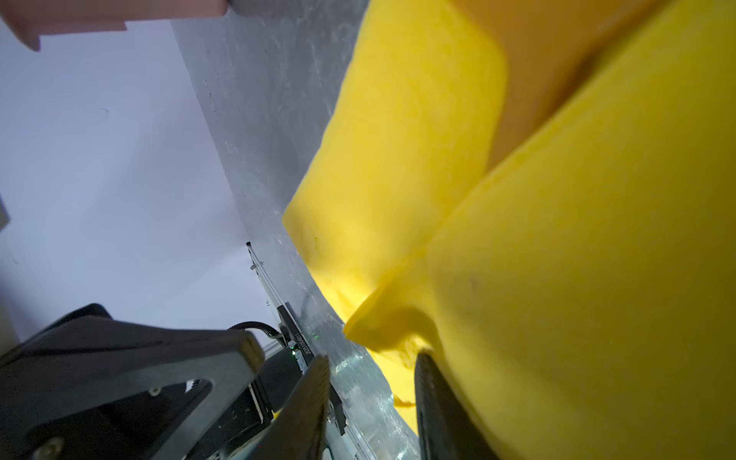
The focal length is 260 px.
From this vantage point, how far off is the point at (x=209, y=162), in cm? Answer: 47.8 centimeters
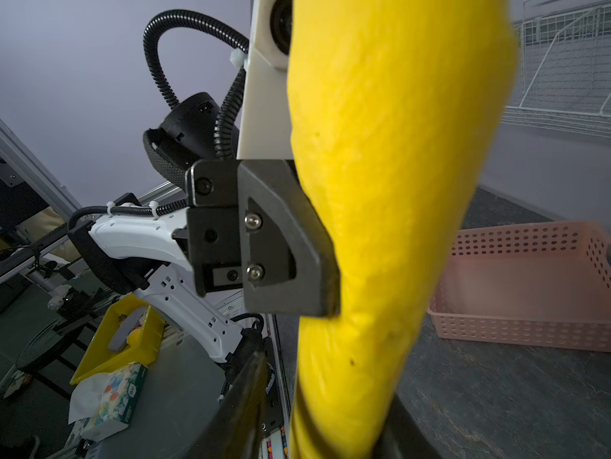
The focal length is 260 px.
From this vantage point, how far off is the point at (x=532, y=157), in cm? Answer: 60.5 centimeters
